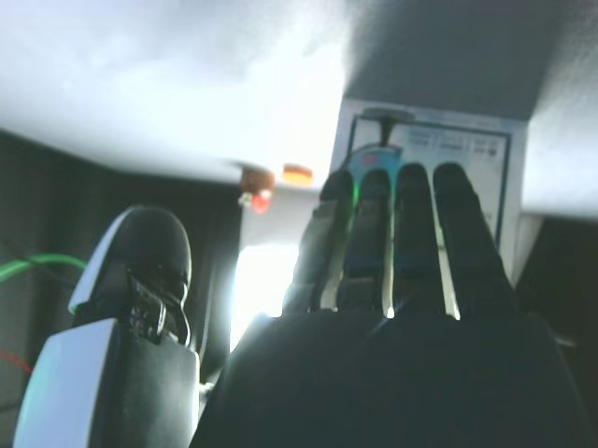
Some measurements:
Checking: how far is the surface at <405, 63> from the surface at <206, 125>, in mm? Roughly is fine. roughly 242 millimeters
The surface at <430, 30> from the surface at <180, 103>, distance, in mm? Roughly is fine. roughly 249 millimeters
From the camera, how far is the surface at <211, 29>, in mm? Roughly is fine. roughly 197 millimeters
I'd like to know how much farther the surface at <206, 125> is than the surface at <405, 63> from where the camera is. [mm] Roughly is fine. roughly 159 millimeters
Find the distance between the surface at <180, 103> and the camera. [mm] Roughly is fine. roughly 309 millimeters
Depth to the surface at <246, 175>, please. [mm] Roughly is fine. roughly 486 millimeters
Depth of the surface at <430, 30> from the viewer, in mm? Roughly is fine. roughly 163 millimeters
